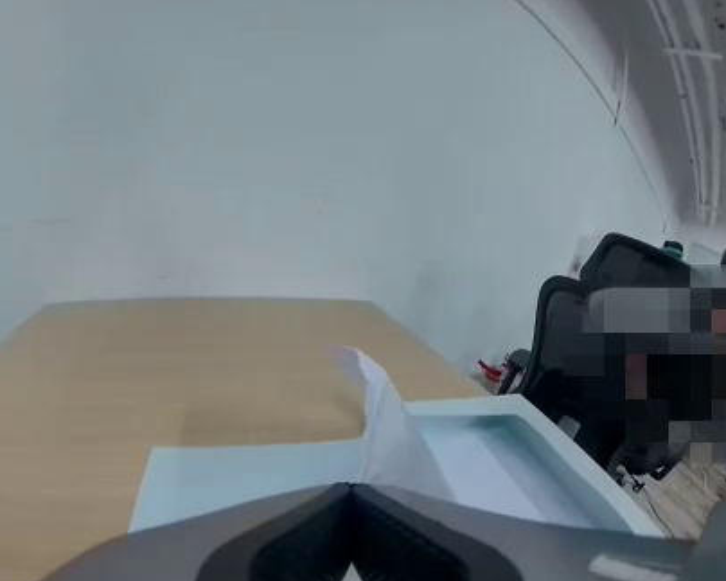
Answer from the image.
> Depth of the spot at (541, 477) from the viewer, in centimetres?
around 26.8 centimetres
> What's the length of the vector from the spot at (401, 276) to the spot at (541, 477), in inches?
around 31.3 inches
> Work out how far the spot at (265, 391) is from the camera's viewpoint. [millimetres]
around 384 millimetres
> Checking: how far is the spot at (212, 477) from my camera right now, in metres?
around 0.215 metres
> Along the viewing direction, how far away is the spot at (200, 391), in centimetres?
around 34.8 centimetres
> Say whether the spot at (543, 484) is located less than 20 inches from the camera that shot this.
yep
